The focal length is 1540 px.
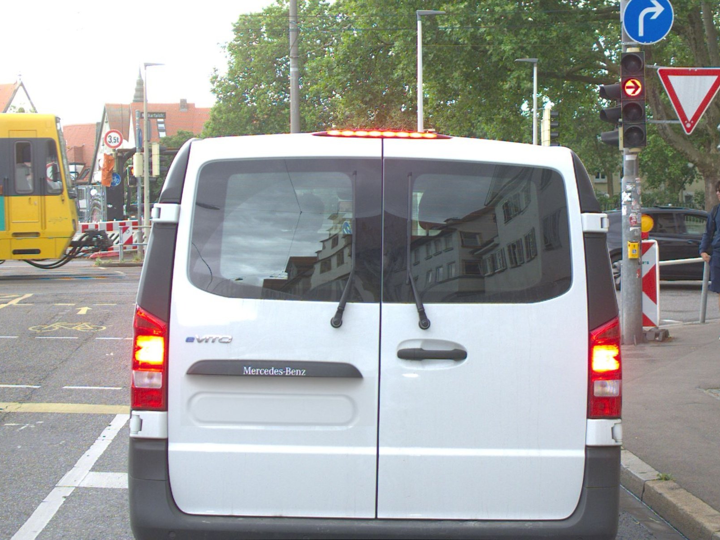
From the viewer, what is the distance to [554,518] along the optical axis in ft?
18.1

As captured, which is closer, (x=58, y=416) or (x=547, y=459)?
(x=547, y=459)

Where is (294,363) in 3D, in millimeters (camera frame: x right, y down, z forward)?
(-229, 328, 5434)

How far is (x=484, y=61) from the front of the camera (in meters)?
49.4

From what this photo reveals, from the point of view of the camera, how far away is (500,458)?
546 centimetres

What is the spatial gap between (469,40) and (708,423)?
3360 cm

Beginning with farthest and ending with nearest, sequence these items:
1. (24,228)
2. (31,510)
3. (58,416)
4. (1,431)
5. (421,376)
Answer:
1. (24,228)
2. (58,416)
3. (1,431)
4. (31,510)
5. (421,376)

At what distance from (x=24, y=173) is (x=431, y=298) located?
2723cm

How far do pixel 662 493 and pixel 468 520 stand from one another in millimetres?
3319

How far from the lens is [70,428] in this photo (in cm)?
1115

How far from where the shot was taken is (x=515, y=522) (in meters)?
5.45

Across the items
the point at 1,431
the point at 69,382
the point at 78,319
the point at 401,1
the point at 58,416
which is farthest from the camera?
the point at 401,1

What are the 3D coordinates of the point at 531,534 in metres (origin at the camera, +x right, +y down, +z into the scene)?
(0.61, 0.93, 5.48)

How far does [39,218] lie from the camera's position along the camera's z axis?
104 feet

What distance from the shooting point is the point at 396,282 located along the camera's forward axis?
18.0ft

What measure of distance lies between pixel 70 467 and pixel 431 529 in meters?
4.51

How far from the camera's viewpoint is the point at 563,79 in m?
48.8

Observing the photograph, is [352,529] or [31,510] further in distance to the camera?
[31,510]

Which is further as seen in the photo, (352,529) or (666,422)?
(666,422)

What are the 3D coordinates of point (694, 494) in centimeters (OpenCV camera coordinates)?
(183, 122, 846)

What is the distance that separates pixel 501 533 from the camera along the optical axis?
547 cm

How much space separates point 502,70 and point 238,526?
4620cm

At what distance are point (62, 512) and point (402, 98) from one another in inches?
1598
